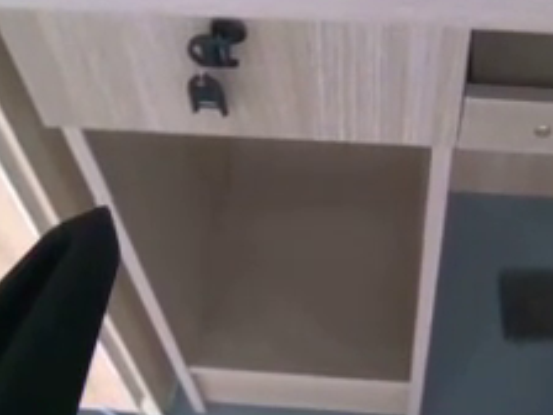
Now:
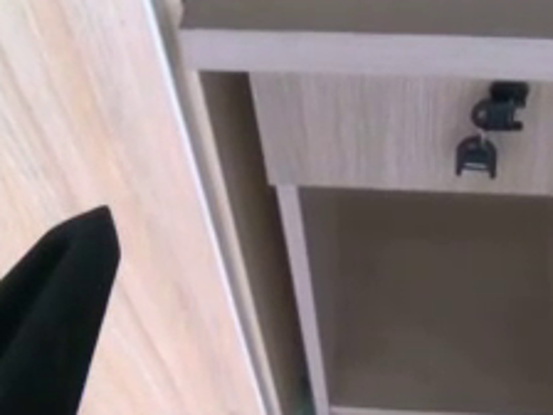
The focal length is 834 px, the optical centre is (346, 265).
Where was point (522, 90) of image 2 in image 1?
[236, 28]
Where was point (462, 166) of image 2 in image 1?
[198, 105]
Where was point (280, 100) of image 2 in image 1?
[27, 38]
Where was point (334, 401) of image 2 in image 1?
[192, 361]
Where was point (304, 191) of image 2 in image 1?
[89, 134]
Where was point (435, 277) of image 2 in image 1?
[306, 248]
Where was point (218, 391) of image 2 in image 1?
hidden
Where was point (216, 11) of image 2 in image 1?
out of view
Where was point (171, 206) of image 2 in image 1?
out of view
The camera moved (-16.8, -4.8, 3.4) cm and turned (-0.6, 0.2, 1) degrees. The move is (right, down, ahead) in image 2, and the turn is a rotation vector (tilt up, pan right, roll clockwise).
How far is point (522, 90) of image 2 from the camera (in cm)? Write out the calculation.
In image 1: (236, 28)
Lens distortion: small
With the camera's turn undone = (236, 28) rotated by (0.6, -0.2, -1) degrees = (228, 20)
Disparity in x = 228 - 522 = -294 px
Pixels from centre = 228 - 346 = -118 px
Depth = (focal length * move right - pixels from centre * move ahead) / disparity = (834 * (-16.8) - (-118) * 3.4) / (-294) = (-14011.2 - (-401.2)) / (-294) = -13610 / (-294) = 46.3 cm
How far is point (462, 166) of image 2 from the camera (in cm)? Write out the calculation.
In image 1: (198, 105)
Lens distortion: small
With the camera's turn undone = (198, 105) rotated by (0.6, -0.2, -1) degrees = (192, 98)
Disparity in x = 192 - 462 = -270 px
Pixels from centre = 192 - 346 = -154 px
Depth = (focal length * move right - pixels from centre * move ahead) / disparity = (834 * (-16.8) - (-154) * 3.4) / (-270) = (-14011.2 - (-523.6)) / (-270) = -13487.6 / (-270) = 50.0 cm
